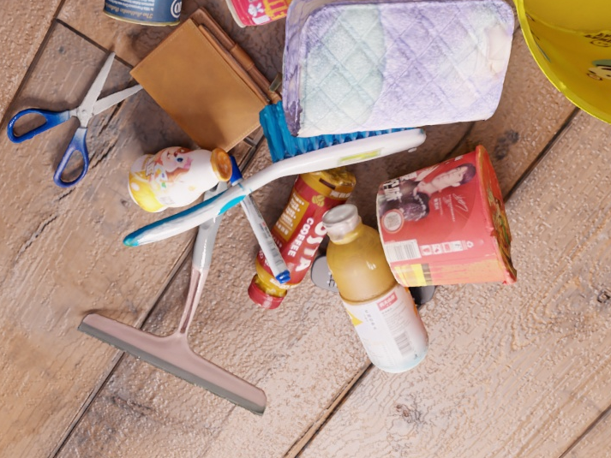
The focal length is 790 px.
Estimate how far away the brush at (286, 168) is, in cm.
76.4
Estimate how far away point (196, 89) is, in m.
0.789
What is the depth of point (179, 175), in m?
0.788
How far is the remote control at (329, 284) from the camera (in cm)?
86.1
